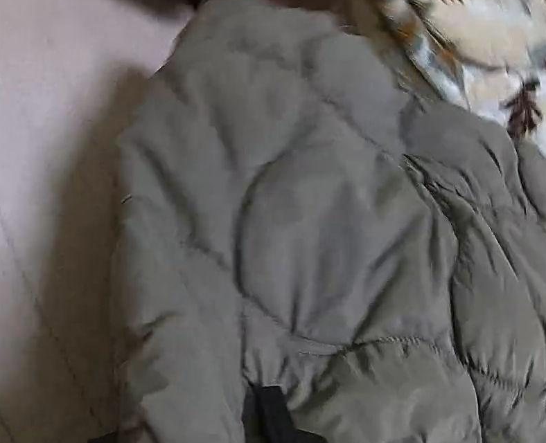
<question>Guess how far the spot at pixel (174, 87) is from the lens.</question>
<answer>15.1 centimeters</answer>
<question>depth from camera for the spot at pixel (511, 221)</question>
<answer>20.4 centimeters</answer>
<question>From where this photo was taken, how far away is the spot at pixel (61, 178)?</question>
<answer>20.0 centimeters</answer>
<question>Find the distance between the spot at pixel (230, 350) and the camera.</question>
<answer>11.2 centimeters</answer>
